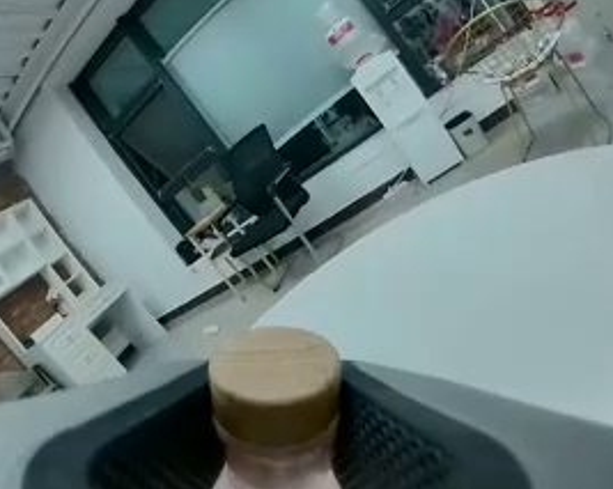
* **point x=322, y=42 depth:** 238.2 centimeters
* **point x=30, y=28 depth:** 204.0 centimeters
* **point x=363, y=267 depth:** 37.1 centimeters
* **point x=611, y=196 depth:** 20.4 centimeters
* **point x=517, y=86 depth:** 187.0 centimeters
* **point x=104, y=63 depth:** 271.4 centimeters
